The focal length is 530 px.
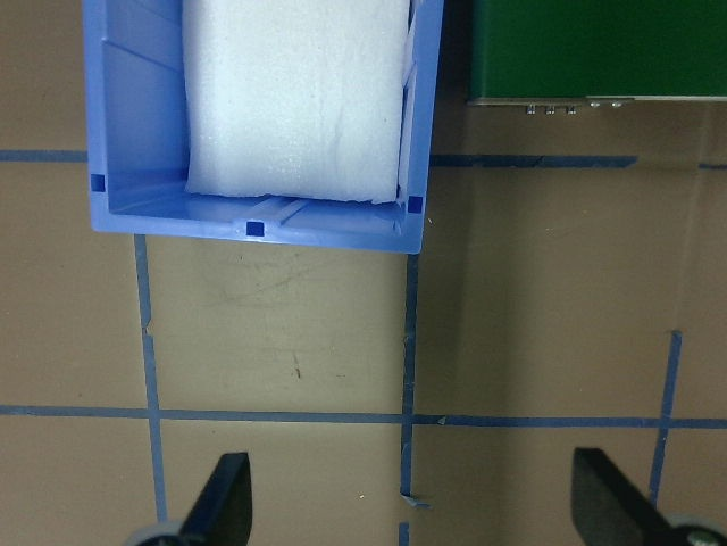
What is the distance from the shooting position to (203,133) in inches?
16.16

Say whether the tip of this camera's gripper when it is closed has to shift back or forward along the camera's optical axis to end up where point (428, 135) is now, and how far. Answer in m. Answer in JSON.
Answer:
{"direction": "forward", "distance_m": 0.145}

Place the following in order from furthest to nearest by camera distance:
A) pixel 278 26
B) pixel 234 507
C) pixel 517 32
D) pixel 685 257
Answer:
pixel 685 257 → pixel 278 26 → pixel 517 32 → pixel 234 507

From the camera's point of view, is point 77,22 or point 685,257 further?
point 685,257

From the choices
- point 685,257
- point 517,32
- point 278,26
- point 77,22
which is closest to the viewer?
point 517,32

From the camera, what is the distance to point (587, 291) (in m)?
0.468

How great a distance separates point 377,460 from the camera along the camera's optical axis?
0.509 m

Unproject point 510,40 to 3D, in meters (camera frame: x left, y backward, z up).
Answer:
(-0.097, -0.354, 0.158)

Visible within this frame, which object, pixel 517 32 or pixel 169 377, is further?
pixel 169 377

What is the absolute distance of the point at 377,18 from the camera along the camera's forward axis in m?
0.389

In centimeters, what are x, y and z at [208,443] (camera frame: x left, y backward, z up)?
(15.3, -50.9, -16.2)

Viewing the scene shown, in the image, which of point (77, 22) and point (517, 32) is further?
point (77, 22)

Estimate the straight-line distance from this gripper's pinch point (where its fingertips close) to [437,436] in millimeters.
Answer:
360

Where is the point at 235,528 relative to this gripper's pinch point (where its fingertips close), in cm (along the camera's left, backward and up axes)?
(4.5, 3.0, -0.5)

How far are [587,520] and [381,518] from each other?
431mm

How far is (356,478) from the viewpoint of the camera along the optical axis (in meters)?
0.514

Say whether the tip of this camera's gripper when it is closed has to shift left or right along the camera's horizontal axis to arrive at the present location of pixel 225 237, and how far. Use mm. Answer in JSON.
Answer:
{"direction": "left", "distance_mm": 97}

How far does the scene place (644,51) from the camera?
1.158ft

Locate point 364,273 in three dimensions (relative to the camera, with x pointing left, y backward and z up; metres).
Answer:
(0.002, -0.468, 0.001)

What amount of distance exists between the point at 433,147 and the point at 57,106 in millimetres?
318

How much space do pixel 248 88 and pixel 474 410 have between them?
0.344 m

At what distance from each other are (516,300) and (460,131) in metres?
0.156

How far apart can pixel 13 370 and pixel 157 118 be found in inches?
11.80

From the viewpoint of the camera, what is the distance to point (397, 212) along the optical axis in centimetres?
39.4

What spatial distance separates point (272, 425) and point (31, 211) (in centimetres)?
28.9

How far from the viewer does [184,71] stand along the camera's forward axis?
0.399 m

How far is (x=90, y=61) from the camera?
1.000 ft
